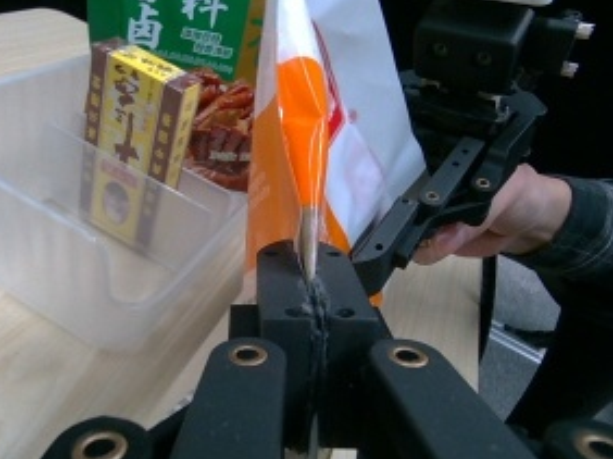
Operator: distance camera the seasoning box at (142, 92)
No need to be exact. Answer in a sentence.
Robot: The range from the camera to the seasoning box at (142, 92) is 26 cm.
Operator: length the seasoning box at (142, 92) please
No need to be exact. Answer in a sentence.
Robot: The true length of the seasoning box at (142, 92), not its pixel size, is 12 cm.
